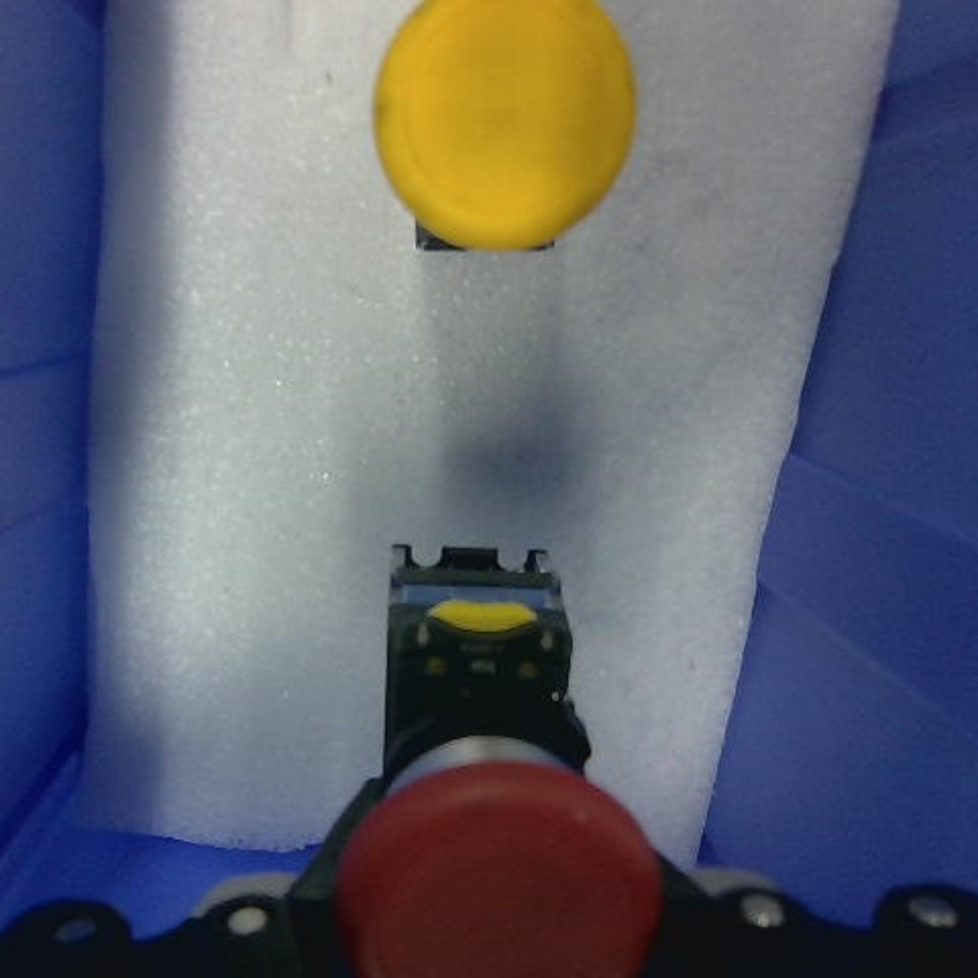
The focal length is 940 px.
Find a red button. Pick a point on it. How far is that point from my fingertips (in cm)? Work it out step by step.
Where the fingertips would meet: pixel (470, 831), depth ≈ 16.0 cm
Red button: pixel (494, 871), depth ≈ 10.7 cm
Forward = object depth - fingertip depth = 10.7 - 16.0 = -5.3 cm
Right of the fingertips ≈ -0.1 cm
Down from the fingertips ≈ -1.4 cm
Distance = sqrt(forward^2 + right^2 + down^2) = sqrt((-5.3)^2 + (-0.1)^2 + (-1.4)^2) = 5.5 cm
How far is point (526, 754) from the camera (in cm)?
11.7
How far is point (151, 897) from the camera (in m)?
0.231
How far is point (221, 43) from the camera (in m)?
0.207
